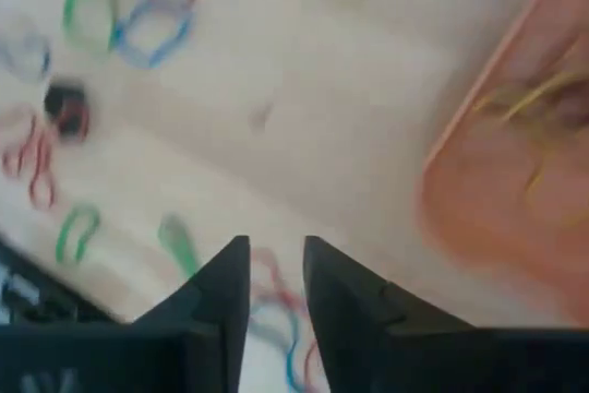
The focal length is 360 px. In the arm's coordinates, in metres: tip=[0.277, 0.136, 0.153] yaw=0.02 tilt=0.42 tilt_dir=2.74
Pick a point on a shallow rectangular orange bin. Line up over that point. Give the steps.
Shallow rectangular orange bin: pixel (507, 197)
Spot straight below the gripper: (346, 179)
Gap right in the image ≈ 0.099 m
Gap up in the image ≈ -0.006 m
Image right, in the arm's axes = (cos(yaw), sin(yaw)) = (cos(0.02), sin(0.02)) = (1.000, 0.020)
Image up, in the arm's axes = (-sin(yaw), cos(yaw)) = (-0.020, 1.000)
Move = gap right × image right + gap up × image up = 0.099 × (1.000, 0.020) + (-0.006) × (-0.020, 1.000) = (0.099, -0.004) m
New position = tip + move = (0.277, 0.136) + (0.099, -0.004) = (0.376, 0.132) m
Length of the move = √(0.099² + (-0.004)²) = 0.099 m
Already lined up (within 0.02 m)? 0.099 ≥ 0.02, so no
